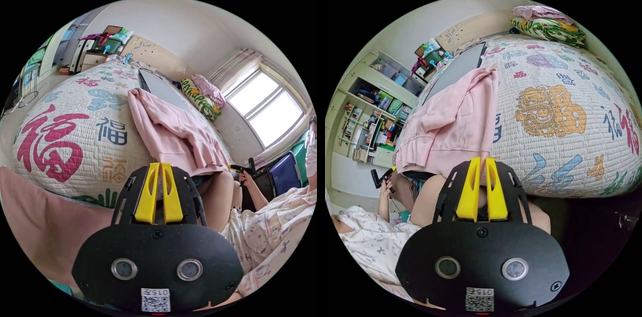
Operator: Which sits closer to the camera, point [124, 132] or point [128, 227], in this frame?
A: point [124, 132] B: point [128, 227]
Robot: B
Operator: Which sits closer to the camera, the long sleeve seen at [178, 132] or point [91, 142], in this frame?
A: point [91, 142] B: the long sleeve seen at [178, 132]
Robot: A
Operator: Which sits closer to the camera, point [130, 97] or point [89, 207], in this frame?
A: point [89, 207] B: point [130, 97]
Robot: A
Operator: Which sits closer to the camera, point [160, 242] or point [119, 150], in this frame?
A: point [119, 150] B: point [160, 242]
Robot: B
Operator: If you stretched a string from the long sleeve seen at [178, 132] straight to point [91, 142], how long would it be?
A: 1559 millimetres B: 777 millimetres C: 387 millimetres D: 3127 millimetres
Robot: C
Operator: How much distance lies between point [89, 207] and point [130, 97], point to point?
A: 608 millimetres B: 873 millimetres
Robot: A
